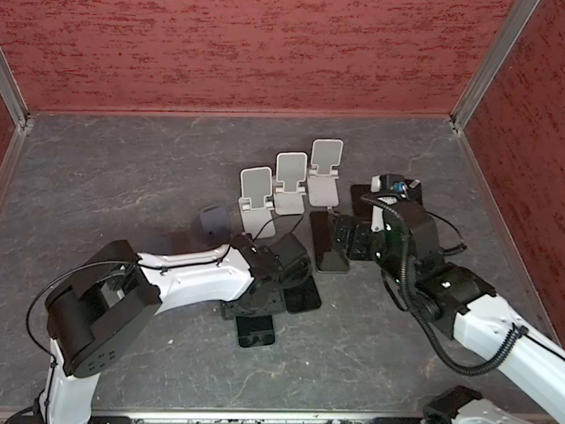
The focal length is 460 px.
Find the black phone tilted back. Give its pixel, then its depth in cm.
(297, 302), 89.1 cm
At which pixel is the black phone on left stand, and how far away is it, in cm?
(319, 244), 98.0 cm
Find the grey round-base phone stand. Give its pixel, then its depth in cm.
(213, 220), 95.5 cm
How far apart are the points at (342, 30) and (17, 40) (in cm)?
76.2
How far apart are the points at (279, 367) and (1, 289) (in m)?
0.569
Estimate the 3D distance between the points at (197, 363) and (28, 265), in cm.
40.8
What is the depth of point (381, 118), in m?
1.234
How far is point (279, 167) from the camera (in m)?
1.012
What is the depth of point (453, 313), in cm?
55.5
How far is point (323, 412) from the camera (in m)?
0.792
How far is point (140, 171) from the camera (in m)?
1.119
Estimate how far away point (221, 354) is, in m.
0.851
